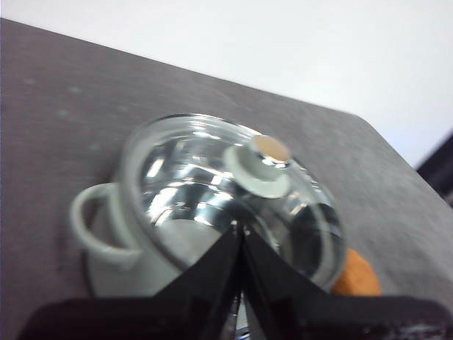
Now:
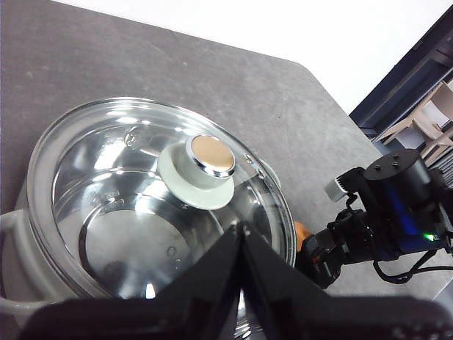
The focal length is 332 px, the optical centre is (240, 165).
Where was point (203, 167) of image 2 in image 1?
[263, 158]
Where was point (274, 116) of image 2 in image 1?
[331, 158]
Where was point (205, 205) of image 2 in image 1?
[263, 193]
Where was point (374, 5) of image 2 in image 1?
[432, 60]
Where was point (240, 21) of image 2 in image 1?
[300, 75]
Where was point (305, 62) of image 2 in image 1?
[363, 114]
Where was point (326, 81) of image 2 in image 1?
[386, 134]
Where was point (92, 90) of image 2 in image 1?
hidden
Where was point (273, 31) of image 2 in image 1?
[331, 85]
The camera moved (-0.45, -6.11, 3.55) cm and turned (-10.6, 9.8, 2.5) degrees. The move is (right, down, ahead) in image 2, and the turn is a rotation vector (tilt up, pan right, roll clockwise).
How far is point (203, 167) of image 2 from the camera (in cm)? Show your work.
In image 1: (263, 158)
Lens distortion: small
With the camera's turn undone = (263, 158) rotated by (10.6, -9.8, -2.5) degrees = (204, 96)
Disparity in y = 96 - 167 = -71 px
Pixels from centre = 96 - 165 = -69 px
Depth = (focal length × move down - pixels from centre × move ahead) / disparity = (332 × (-6.11) - (-69) × 3.55) / (-71) = (-2028.52 - (-244.95)) / (-71) = -1783.57 / (-71) = 25.1 cm
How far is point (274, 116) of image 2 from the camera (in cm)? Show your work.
In image 1: (331, 158)
Lens distortion: small
With the camera's turn undone = (331, 158) rotated by (10.6, -9.8, -2.5) degrees = (272, 94)
Disparity in y = 94 - 116 = -22 px
Pixels from centre = 94 - 165 = -71 px
Depth = (focal length × move down - pixels from centre × move ahead) / disparity = (332 × (-6.11) - (-71) × 3.55) / (-22) = (-2028.52 - (-252.05)) / (-22) = -1776.47 / (-22) = 80.7 cm
